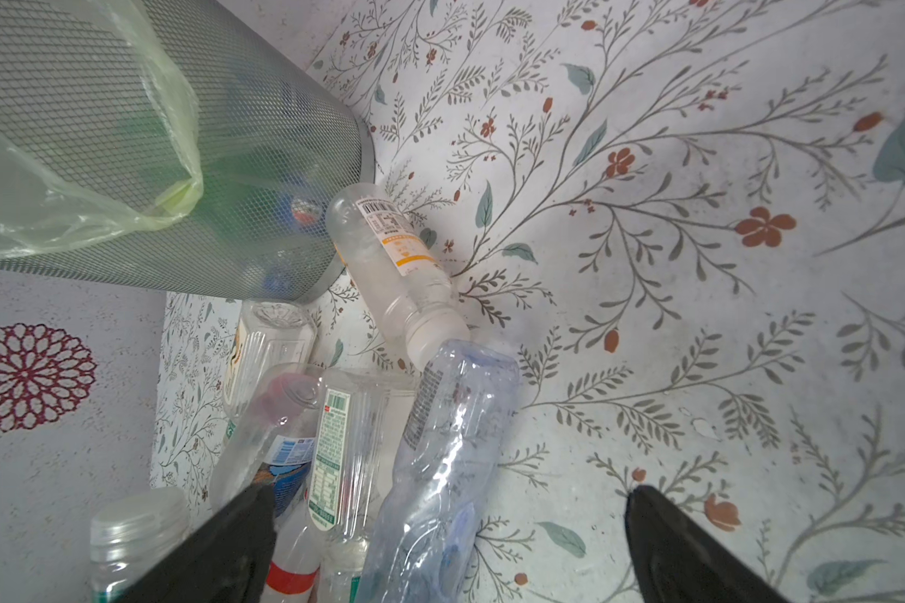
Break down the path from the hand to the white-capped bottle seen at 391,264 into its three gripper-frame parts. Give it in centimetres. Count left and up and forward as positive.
3.6, 0.1, 15.6
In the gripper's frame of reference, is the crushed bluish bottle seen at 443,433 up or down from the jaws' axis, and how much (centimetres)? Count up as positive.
-5.4
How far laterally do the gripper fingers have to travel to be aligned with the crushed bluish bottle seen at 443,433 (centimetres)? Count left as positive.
0.3
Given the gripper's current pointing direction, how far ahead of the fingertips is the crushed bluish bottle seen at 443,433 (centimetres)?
7.6
